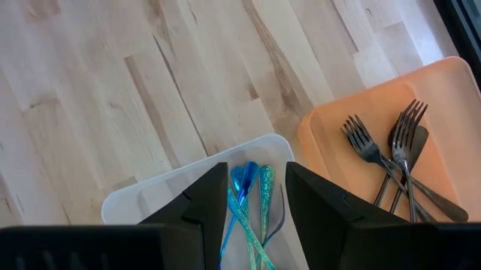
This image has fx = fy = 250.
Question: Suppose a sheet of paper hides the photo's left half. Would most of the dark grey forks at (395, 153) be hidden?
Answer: No.

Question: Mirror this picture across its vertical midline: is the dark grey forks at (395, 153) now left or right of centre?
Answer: Left.

